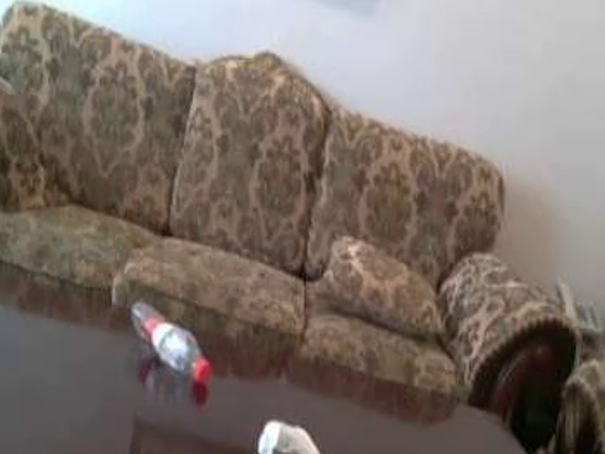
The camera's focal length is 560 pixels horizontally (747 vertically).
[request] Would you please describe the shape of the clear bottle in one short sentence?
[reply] The bottle is roughly cylindrical and narrows toward its cap.
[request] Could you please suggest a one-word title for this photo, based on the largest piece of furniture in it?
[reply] Sofa
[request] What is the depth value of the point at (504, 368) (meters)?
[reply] 1.67
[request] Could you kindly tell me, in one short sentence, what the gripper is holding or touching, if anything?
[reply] The gripper doesn't appear to be holding or touching anything in view.
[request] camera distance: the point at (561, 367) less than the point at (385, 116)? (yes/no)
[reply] Yes.
